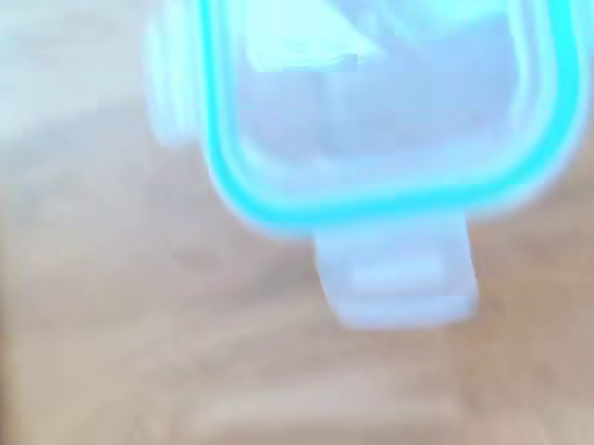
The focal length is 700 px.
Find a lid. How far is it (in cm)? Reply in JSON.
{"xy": [384, 61], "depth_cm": 28.7}
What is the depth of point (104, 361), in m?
0.330
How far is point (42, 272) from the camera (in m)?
0.353
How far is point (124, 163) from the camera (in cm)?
34.0
